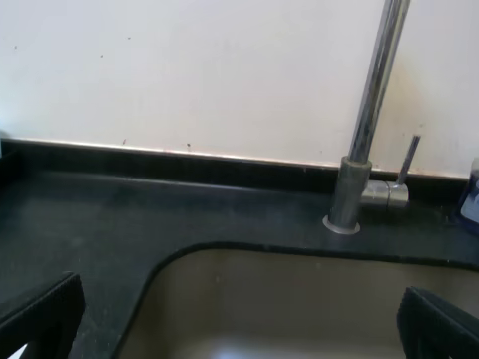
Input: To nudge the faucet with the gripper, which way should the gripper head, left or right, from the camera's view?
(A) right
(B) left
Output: (A) right
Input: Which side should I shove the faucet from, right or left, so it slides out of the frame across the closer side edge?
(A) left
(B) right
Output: (A) left
